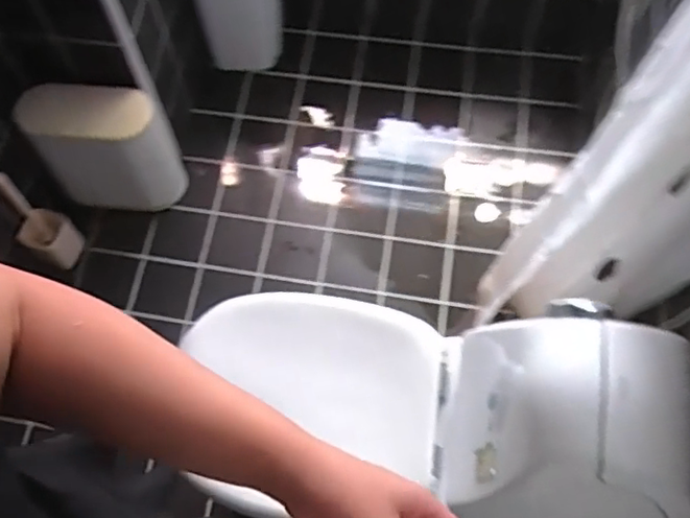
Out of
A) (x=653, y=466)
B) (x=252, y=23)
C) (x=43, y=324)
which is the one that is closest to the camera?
(x=43, y=324)

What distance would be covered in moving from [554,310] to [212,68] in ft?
4.194

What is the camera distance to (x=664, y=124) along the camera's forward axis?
30.31 inches

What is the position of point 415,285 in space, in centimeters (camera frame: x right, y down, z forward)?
(17.2, 6.7, 162.6)

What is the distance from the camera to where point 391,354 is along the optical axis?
107.3 centimetres

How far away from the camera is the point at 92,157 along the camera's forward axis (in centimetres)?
142.1

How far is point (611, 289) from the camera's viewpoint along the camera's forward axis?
1.121m

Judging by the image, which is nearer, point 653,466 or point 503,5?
point 653,466

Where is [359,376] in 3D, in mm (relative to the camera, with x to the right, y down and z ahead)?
(22, 197, 1084)

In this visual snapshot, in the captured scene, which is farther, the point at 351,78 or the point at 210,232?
the point at 351,78

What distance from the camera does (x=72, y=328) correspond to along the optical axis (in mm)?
417

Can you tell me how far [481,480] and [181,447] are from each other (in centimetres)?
55.2

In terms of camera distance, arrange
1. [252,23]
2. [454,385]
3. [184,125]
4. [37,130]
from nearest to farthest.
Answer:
[454,385] < [37,130] < [252,23] < [184,125]

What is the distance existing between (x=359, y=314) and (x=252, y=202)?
0.709m

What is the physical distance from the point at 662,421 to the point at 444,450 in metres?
0.386

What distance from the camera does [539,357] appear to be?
78.1cm

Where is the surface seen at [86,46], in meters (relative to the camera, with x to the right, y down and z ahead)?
(-0.555, -0.454, 1.352)

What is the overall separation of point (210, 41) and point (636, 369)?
1.345 metres

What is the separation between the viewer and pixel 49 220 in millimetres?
1520

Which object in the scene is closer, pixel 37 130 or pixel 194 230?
pixel 37 130

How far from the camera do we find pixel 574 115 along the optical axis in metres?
1.836

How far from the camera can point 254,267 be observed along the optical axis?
5.390 ft

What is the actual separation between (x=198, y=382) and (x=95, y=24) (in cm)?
109.9
